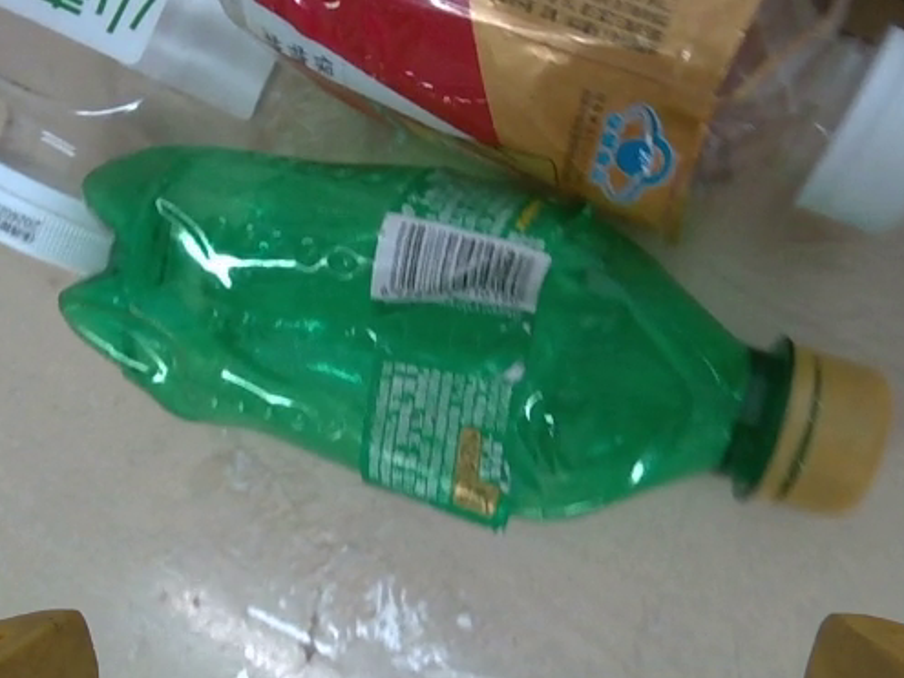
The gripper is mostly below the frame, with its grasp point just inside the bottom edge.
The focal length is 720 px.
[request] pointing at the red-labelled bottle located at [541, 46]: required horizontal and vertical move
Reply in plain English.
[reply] Getting the TCP in line with the red-labelled bottle located at [541, 46] takes 0.014 meters right and 0.070 meters up.
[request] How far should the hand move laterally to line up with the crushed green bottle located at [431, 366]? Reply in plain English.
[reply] The lateral offset of the crushed green bottle located at [431, 366] from the gripper fingertips is 0.004 meters left.
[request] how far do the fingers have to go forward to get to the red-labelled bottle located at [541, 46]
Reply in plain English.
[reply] Ignoring sideways offset, the red-labelled bottle located at [541, 46] is ahead of the fingertips along the approach axis by 0.057 meters.
